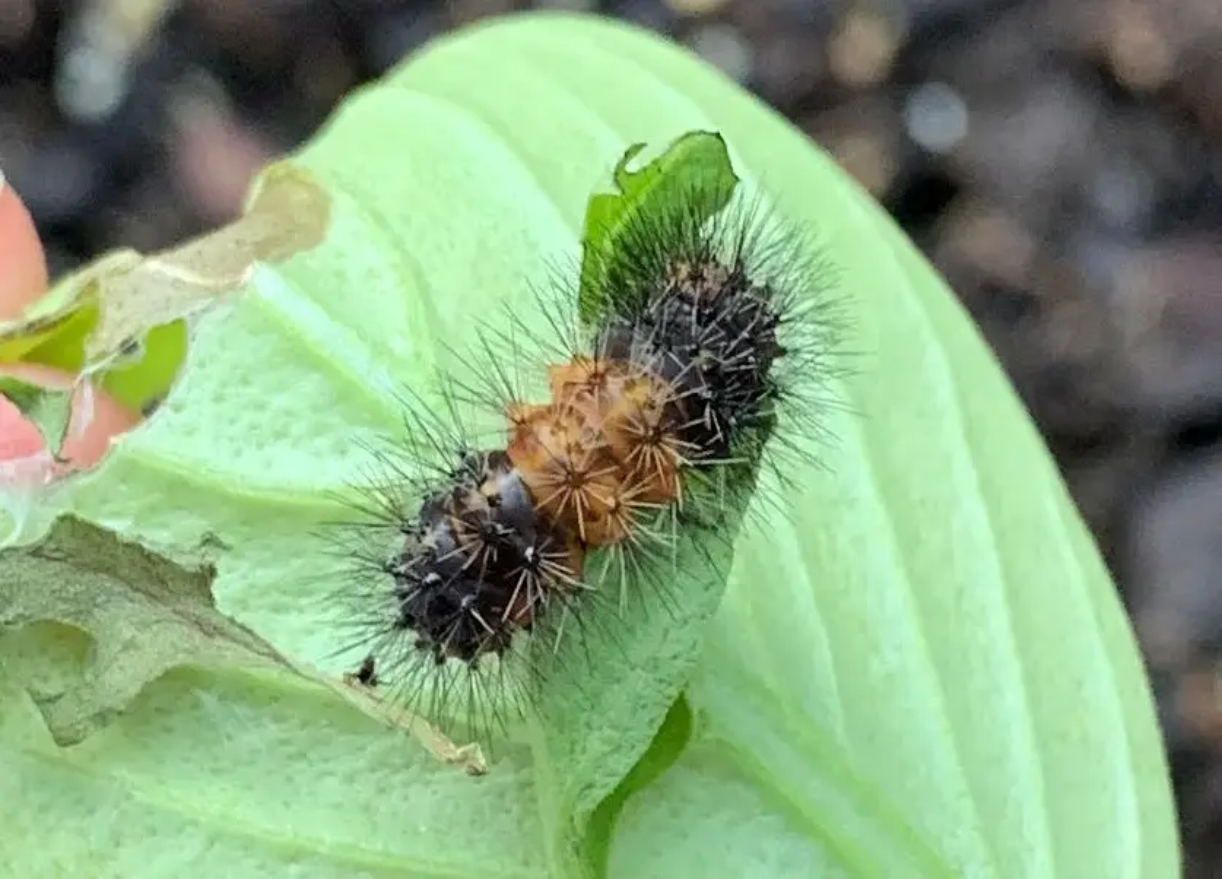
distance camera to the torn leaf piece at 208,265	124 mm
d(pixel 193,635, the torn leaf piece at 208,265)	21 mm
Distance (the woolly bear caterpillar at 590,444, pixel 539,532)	5 mm
